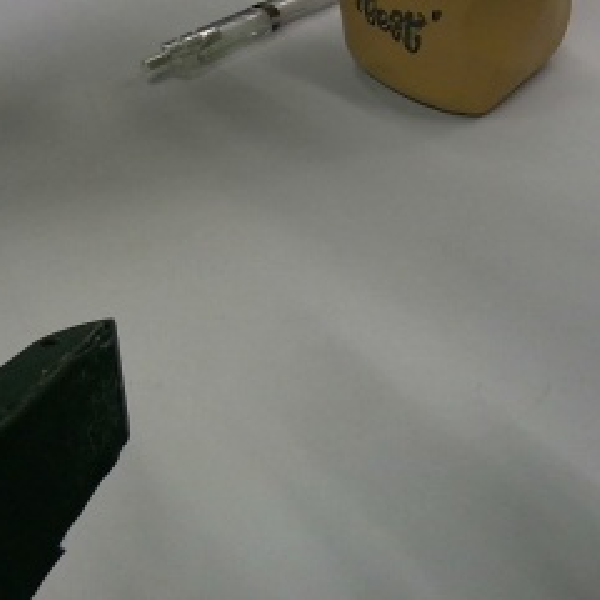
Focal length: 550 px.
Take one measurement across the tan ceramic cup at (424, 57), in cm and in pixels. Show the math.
Physical size ~ 7.2 cm
Edge pixels: (353, 57), (548, 57)
Size in the image = 548 - 353 = 195 px
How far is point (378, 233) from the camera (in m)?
0.176
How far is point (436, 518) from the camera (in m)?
0.126
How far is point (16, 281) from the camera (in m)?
0.186
